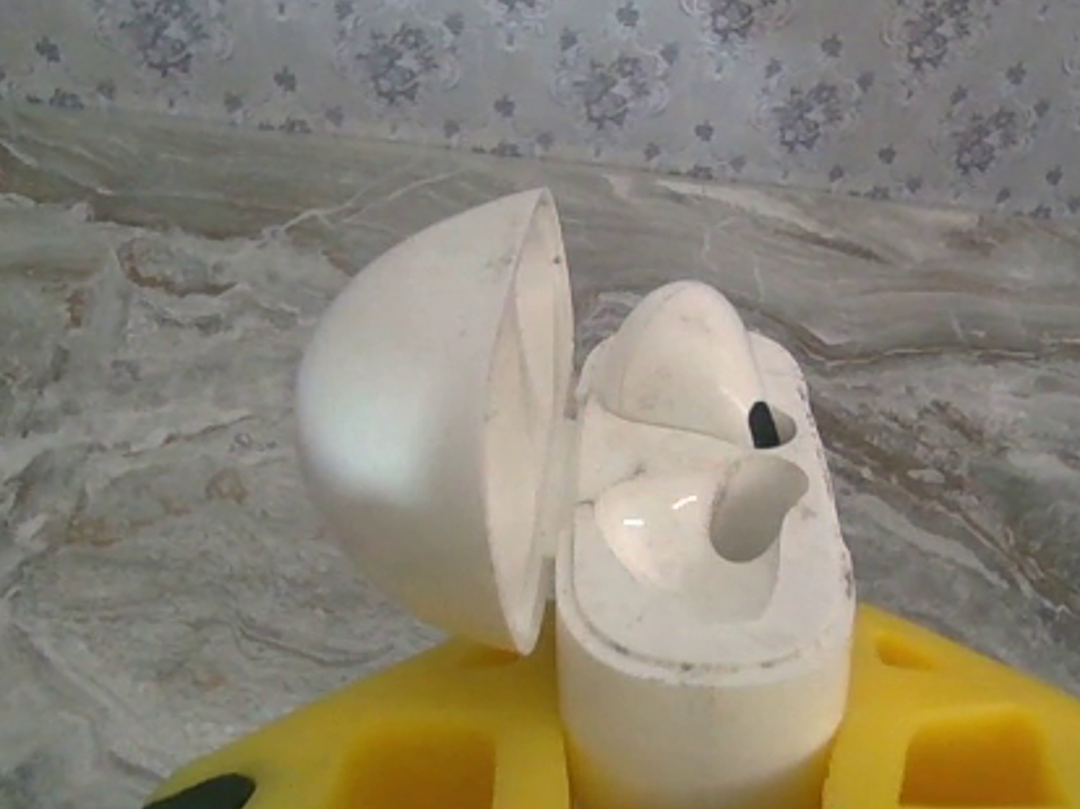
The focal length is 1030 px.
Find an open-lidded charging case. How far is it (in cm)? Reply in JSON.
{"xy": [661, 494], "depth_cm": 7.4}
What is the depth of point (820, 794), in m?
0.068
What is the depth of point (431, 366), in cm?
6.8
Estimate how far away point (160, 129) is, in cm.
51.6
